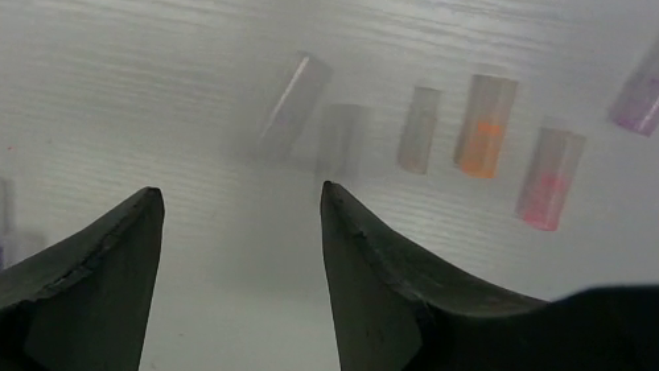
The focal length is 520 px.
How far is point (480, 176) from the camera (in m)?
0.21
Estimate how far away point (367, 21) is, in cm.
19.9
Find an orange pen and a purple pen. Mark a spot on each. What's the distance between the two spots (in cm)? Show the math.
Orange pen: pixel (491, 93), depth ~ 20.1 cm
Purple pen: pixel (647, 95), depth ~ 19.6 cm
Difference in the image plane ~ 5.8 cm
Depth difference = 20.1 - 19.6 = 0.5 cm
Distance = sqrt(difference in the image plane**2 + depth difference**2) = sqrt(5.8**2 + 0.5**2) = 5.8 cm
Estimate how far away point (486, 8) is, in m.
0.20
